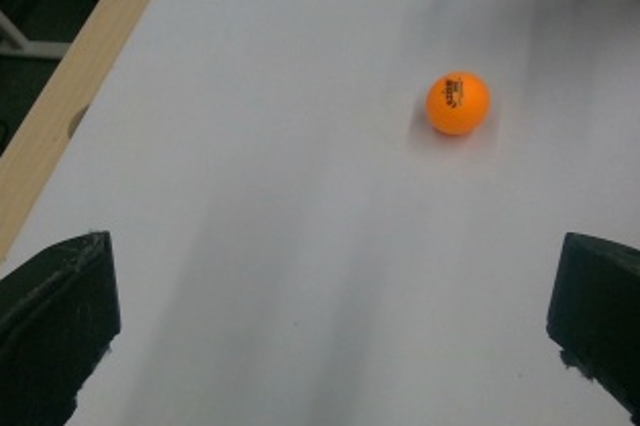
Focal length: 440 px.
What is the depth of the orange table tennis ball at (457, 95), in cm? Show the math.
Real size ≈ 4.0 cm
Endpoints: (457, 72), (457, 135)
Apparent size = 135 - 72 = 63 px
Depth = focal length · real size / apparent size = 440 · 4.0 / 63 = 27.9 cm
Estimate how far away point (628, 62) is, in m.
0.304
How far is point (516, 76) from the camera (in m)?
0.320
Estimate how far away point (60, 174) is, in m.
0.387
